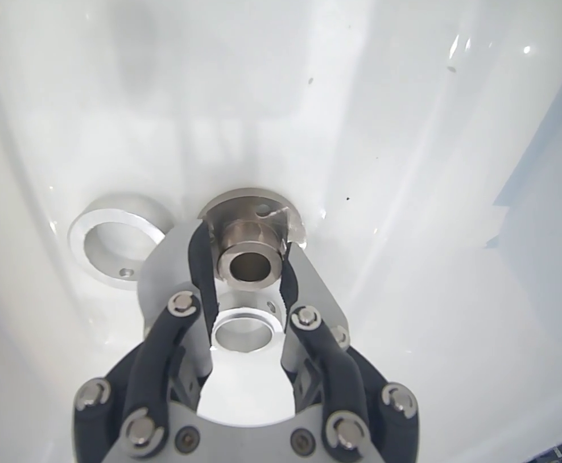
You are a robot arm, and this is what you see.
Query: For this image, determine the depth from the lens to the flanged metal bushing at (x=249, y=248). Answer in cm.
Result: 11.9 cm.
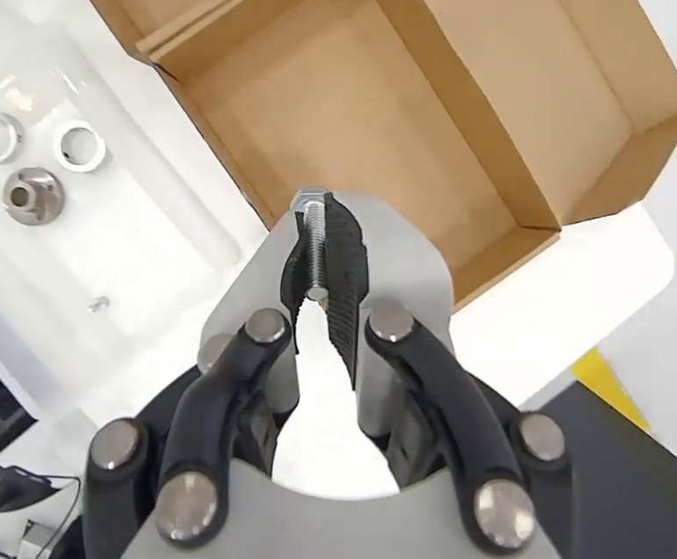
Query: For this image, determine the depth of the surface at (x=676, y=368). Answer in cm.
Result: 132.1 cm.
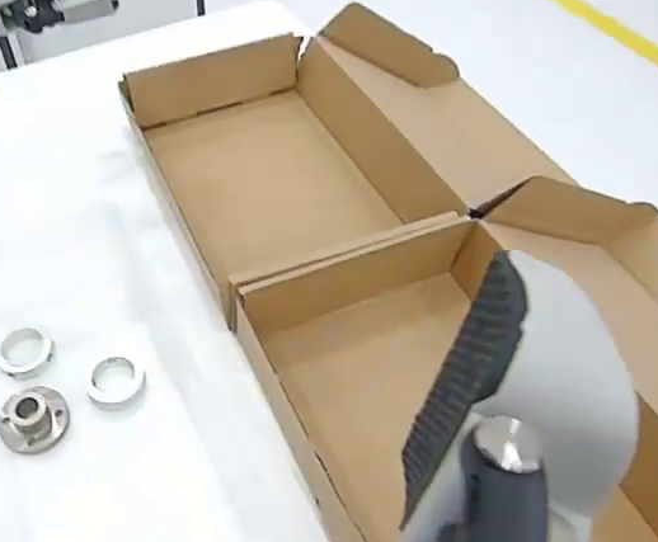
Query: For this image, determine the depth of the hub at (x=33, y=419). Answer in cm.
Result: 42.4 cm.
